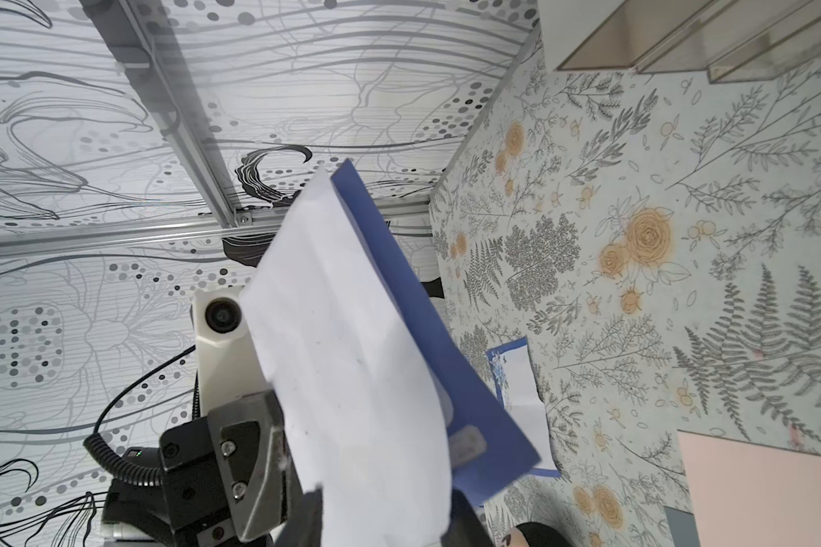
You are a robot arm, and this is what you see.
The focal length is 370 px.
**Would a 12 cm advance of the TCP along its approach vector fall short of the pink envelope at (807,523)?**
No

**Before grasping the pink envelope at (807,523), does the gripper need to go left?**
No

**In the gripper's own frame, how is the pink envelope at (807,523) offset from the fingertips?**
25.9 cm right; 12.9 cm down; 8.6 cm forward

